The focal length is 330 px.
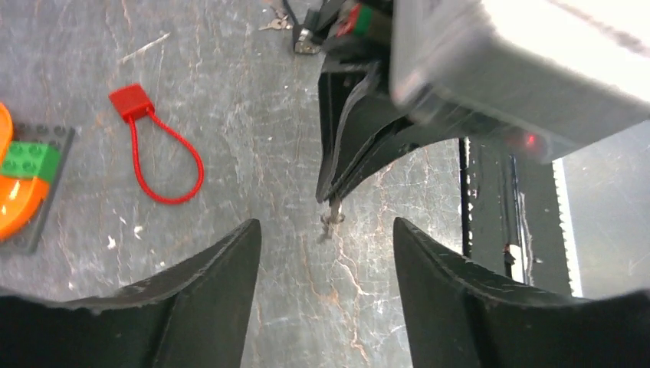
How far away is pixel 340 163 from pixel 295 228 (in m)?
0.18

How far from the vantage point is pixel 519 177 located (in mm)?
394

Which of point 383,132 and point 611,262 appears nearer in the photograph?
point 383,132

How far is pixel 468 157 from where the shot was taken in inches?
15.63

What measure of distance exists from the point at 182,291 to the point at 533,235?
1.301 feet

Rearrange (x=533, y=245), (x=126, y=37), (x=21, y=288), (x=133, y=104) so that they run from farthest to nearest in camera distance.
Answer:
1. (x=126, y=37)
2. (x=533, y=245)
3. (x=133, y=104)
4. (x=21, y=288)

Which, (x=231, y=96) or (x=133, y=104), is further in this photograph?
(x=231, y=96)

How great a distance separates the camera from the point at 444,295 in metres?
0.08

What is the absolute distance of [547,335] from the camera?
4.6 centimetres

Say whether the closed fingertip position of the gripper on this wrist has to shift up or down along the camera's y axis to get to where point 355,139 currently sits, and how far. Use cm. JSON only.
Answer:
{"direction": "up", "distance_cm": 3.9}

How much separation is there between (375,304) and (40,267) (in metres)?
0.31

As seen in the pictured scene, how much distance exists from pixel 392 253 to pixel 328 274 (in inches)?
2.74

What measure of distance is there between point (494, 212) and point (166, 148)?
367 millimetres

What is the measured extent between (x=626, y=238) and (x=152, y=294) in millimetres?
499

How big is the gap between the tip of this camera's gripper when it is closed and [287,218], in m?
0.20

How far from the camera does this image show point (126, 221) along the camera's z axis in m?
0.32

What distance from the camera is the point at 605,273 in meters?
0.37

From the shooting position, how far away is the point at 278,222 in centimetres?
33.7

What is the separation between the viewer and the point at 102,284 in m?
0.29

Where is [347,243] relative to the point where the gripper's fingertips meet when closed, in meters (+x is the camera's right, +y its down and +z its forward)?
(0.020, 0.041, 0.191)

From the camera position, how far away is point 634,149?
0.43 meters

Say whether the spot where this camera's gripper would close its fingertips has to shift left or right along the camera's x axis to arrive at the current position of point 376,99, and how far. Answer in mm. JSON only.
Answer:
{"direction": "right", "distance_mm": 17}

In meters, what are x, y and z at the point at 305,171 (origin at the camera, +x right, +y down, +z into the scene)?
(-0.027, -0.015, 0.361)

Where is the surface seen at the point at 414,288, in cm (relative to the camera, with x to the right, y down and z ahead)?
(2.7, 3.3, 10.5)

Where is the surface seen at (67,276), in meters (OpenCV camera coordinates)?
(-0.235, 0.082, 0.294)

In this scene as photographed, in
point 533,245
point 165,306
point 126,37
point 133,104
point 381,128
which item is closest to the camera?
point 165,306
